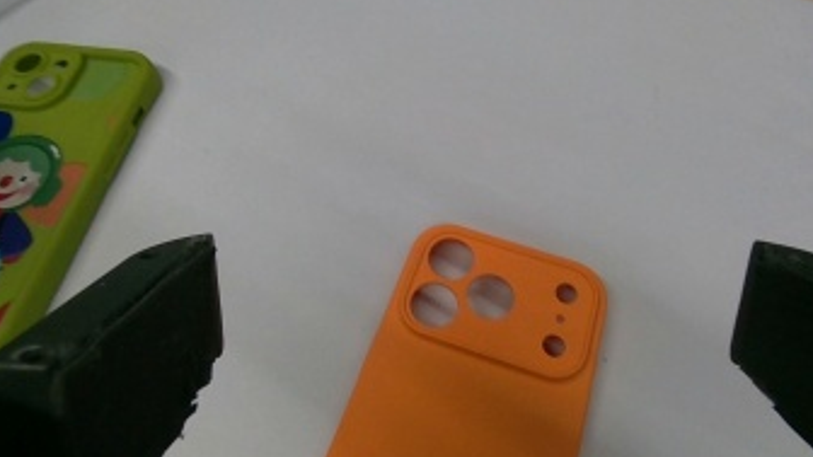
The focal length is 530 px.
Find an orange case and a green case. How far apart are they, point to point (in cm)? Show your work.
Orange case: at (468, 395), depth ≈ 17.3 cm
Green case: at (8, 187), depth ≈ 21.6 cm
Difference in the image plane ≈ 19.9 cm
Depth difference = 21.6 - 17.3 = 4.3 cm
Distance = √(difference in the image plane² + depth difference²) = √(19.9² + 4.3²) = 20.4 cm
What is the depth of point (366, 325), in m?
0.195
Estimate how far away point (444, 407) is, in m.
0.171
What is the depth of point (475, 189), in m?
0.224
